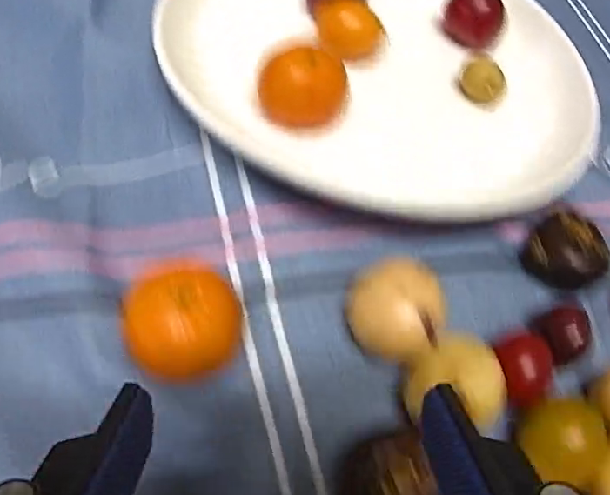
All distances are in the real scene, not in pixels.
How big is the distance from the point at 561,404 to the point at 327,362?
0.098m

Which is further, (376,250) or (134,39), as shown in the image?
(134,39)

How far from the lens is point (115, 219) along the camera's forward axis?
229 millimetres

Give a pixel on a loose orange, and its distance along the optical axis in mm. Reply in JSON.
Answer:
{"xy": [181, 320], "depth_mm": 179}

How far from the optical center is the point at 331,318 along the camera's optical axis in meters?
0.223

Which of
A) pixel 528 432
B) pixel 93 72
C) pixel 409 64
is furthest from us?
pixel 409 64

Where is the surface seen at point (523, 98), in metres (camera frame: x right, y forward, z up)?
(0.135, 0.301, 0.091)

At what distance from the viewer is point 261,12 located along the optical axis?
0.303 metres

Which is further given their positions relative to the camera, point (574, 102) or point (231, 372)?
point (574, 102)

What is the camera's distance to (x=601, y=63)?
337 millimetres

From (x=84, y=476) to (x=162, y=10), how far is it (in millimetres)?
247

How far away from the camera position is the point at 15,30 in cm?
27.9

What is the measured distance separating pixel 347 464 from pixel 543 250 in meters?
0.137

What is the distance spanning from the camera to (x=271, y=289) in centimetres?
22.4

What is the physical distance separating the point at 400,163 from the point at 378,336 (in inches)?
3.82

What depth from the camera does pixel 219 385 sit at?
0.204 m

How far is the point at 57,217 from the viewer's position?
22.3 centimetres

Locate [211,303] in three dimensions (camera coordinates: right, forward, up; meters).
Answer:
(-0.033, 0.185, -0.019)
